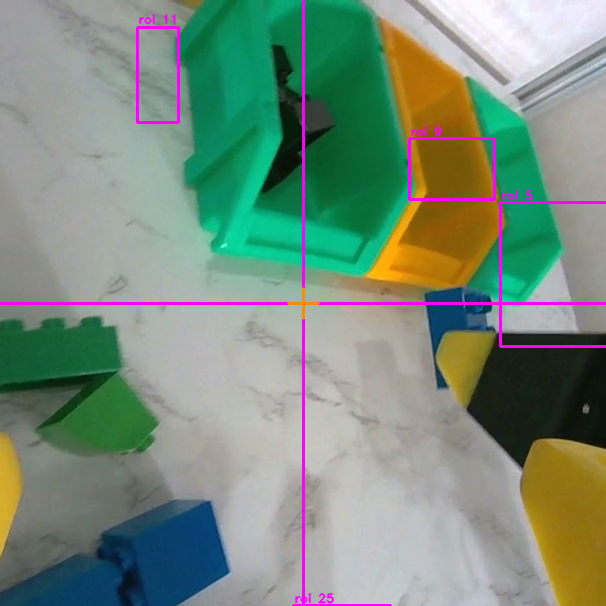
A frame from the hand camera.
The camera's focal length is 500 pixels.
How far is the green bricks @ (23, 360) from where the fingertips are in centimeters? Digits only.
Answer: 12.7
